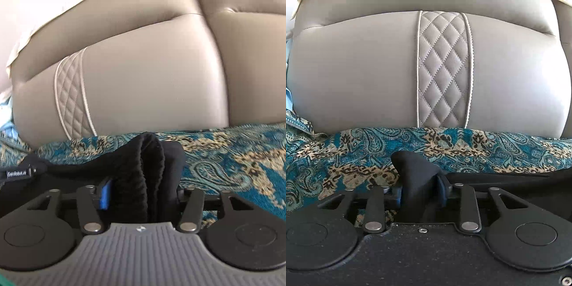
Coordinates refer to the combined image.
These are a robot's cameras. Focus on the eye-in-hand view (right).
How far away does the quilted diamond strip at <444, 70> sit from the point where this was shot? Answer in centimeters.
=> around 23.5 cm
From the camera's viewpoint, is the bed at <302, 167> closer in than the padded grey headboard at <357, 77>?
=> yes
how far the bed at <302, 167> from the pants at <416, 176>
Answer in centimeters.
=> around 19.6 cm
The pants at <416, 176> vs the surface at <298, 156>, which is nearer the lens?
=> the pants at <416, 176>
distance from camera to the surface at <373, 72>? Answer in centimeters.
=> around 23.7 cm
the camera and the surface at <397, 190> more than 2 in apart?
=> yes
